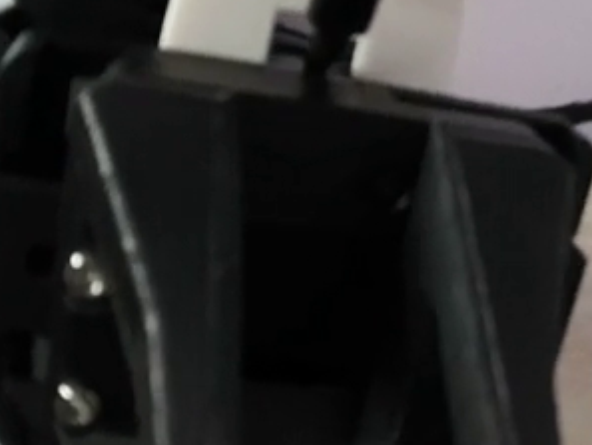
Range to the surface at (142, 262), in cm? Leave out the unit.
11.3
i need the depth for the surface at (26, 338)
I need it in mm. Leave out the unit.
170
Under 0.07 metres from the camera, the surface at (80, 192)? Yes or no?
No
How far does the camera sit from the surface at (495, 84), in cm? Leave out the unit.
81.6
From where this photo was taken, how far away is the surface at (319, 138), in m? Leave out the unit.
0.147
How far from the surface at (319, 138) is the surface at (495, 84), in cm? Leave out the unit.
69.5
